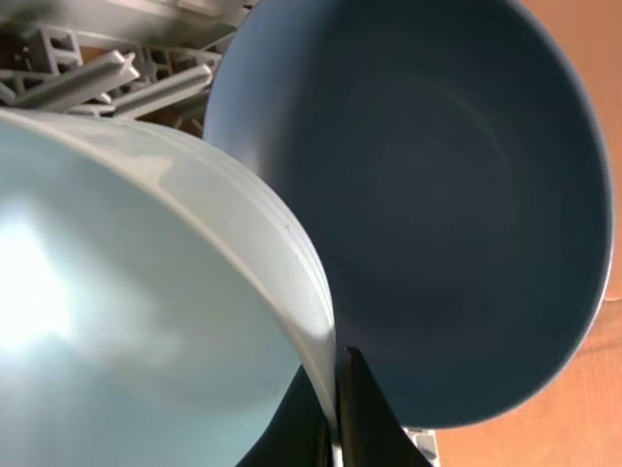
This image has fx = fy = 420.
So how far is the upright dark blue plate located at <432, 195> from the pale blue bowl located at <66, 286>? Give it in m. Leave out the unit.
0.153
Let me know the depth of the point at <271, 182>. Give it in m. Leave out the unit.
0.240
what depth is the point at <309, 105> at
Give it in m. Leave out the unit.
0.218
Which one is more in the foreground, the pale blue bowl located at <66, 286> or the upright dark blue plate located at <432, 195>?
pale blue bowl
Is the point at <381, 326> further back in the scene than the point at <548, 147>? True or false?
True.
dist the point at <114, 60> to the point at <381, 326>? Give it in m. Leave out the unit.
0.174
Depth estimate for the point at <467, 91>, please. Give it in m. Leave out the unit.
0.171
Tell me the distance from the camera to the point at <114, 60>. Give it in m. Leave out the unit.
0.174
